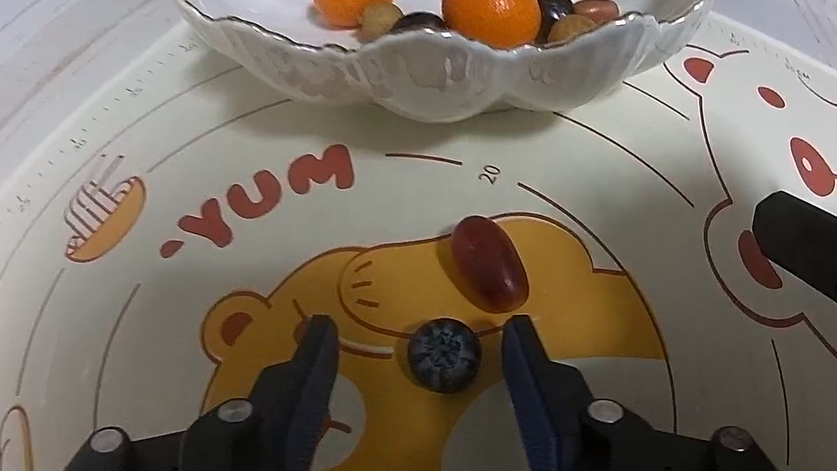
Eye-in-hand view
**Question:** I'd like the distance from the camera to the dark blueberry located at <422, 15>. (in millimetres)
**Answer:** 196

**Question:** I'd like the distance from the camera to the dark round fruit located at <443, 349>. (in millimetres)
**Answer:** 121

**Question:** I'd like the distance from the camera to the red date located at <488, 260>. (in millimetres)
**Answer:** 136

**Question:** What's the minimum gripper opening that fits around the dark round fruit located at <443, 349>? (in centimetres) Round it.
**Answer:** 2

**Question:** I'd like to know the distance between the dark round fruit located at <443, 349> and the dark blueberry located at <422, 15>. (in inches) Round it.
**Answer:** 6

